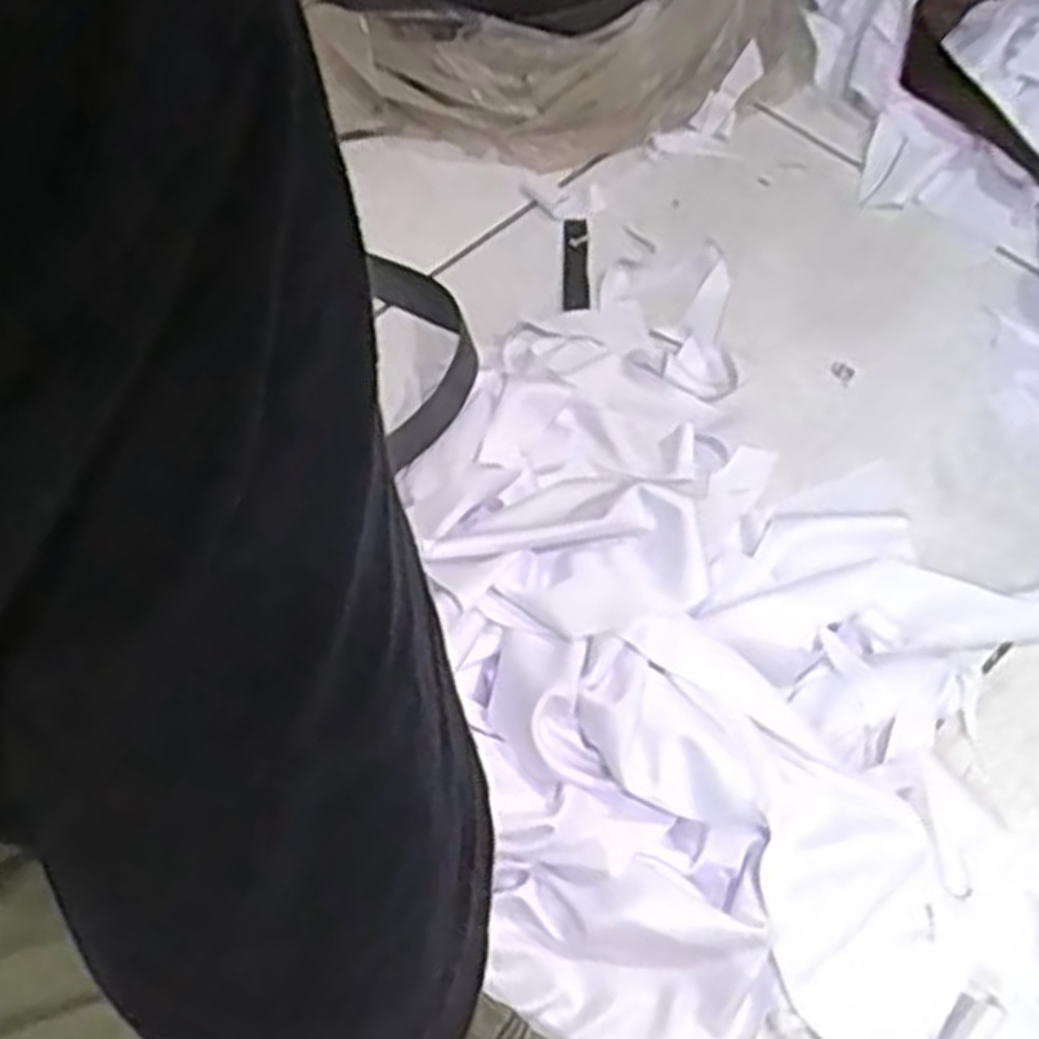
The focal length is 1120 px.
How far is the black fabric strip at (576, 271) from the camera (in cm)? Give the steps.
Opposite edges: (576, 218), (576, 310)
True span ≈ 6.0 cm
Span in pixels = 310 − 218 = 92 px
Depth = focal length × true span / span in pixels = 1120 × 6.0 / 92 = 73.0 cm
